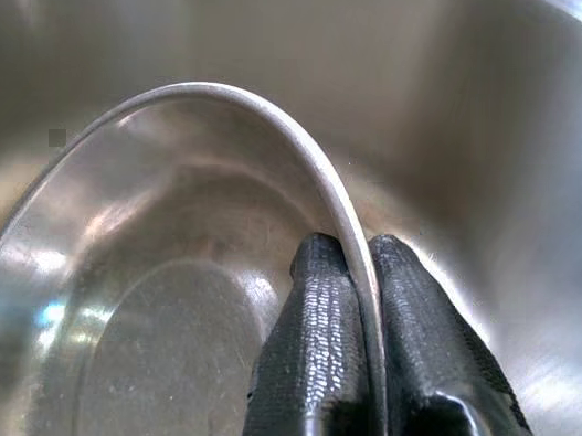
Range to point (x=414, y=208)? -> 33cm
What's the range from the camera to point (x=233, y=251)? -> 15cm
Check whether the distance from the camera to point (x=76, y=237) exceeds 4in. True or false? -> true
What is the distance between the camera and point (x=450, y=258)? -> 30cm
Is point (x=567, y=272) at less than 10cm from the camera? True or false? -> false
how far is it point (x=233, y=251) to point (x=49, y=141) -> 29cm
